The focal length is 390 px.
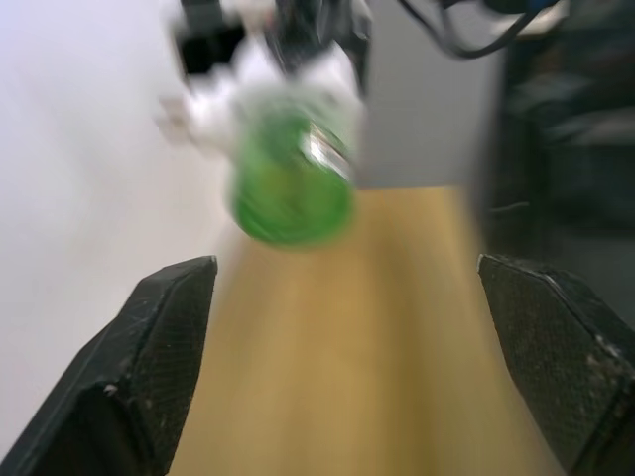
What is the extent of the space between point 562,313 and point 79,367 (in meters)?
0.080

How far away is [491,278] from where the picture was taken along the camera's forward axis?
0.097 meters

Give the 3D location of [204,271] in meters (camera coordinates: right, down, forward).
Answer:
(-0.027, 0.008, 0.093)

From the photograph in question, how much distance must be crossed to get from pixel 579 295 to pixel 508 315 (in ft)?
0.063

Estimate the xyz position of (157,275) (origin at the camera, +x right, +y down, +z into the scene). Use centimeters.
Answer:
(-3.3, 0.8, 8.1)

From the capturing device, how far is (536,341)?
0.249ft

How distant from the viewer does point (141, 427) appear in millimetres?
60

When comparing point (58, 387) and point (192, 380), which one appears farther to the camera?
point (192, 380)

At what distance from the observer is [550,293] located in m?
0.072

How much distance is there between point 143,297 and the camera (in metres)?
0.071

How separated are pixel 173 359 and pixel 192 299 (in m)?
0.015

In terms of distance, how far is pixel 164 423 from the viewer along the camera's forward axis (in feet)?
0.217

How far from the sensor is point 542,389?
7.4 cm

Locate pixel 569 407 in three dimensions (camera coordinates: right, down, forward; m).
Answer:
(0.043, 0.029, 0.066)

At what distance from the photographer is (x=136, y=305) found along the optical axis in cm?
6.9

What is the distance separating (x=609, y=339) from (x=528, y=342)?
0.063 ft

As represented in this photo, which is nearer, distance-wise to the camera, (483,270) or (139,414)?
(139,414)

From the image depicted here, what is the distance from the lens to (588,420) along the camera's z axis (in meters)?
0.062

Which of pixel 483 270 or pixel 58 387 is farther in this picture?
pixel 483 270

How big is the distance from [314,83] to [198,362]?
5.10 inches

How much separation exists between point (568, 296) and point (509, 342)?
0.021 m
